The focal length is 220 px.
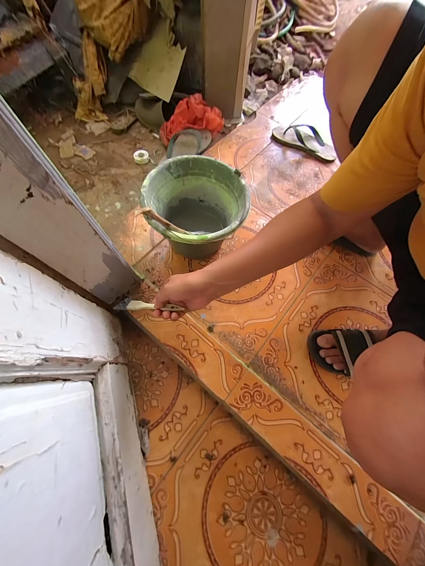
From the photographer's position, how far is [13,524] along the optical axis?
0.593 feet

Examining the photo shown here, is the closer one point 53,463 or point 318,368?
point 53,463

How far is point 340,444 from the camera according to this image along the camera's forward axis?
46.5 centimetres

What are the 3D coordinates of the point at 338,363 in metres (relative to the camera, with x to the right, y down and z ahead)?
(0.293, 0.188, 0.505)

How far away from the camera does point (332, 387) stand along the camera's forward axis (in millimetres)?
508

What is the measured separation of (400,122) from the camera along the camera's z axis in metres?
0.21

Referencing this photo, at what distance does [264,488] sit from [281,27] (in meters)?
1.73

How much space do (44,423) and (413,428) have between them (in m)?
0.35

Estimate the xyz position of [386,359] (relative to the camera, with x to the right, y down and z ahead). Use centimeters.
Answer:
(18.9, 8.3, 23.6)

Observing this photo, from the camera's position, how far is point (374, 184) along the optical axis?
10.61 inches

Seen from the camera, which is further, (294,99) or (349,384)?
(294,99)

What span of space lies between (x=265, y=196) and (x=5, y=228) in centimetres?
65.6

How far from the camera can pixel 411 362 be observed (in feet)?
0.70

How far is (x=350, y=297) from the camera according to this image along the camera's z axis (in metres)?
0.59

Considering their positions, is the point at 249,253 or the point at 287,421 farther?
the point at 287,421

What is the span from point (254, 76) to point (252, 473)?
4.604 feet

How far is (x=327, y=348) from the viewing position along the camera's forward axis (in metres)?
0.52

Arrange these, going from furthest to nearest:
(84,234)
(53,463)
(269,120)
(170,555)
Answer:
(269,120) → (170,555) → (84,234) → (53,463)

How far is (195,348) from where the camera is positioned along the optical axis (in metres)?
0.50

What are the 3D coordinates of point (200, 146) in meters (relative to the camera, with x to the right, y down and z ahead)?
(-0.044, -0.487, 0.773)

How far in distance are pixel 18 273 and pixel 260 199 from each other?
64.6 cm

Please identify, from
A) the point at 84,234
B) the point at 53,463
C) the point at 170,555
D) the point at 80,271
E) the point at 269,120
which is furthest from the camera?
the point at 269,120

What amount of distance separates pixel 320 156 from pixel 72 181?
0.86m
